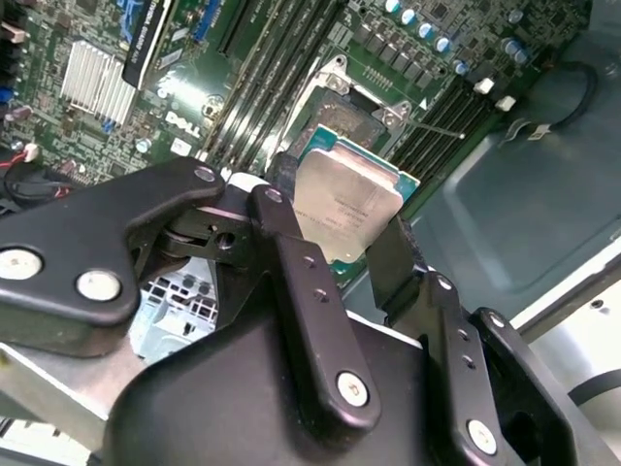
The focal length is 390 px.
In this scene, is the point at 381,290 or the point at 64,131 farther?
the point at 64,131

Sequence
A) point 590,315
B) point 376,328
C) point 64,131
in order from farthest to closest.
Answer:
point 590,315
point 64,131
point 376,328

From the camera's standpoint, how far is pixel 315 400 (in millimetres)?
58

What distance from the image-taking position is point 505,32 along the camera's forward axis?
0.24m

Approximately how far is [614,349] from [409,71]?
29.5cm

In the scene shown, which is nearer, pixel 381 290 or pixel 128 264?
pixel 128 264

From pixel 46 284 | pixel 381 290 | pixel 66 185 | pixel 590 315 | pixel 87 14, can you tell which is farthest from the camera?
pixel 590 315

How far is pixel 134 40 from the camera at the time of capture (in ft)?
0.62

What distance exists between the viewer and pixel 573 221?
0.612 ft

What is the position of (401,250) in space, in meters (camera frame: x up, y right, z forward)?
(-0.007, 0.033, 0.137)

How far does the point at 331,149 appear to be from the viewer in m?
0.14

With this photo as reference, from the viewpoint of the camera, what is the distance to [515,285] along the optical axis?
20.1 cm

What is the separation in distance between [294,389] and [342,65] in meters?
0.24

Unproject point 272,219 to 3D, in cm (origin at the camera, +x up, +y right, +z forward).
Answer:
(0.3, -0.9, 9.8)

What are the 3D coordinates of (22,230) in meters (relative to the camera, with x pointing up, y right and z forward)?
(0.000, -0.047, 0.062)

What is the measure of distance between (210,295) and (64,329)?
0.34 meters

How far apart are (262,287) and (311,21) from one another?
0.697ft

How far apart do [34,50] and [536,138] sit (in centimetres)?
33.2

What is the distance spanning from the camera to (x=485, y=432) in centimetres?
6.8

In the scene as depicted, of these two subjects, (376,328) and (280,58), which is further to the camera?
(280,58)

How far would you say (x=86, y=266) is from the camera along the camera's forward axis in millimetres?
62

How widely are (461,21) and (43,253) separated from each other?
10.43 inches

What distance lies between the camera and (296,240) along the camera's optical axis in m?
0.09
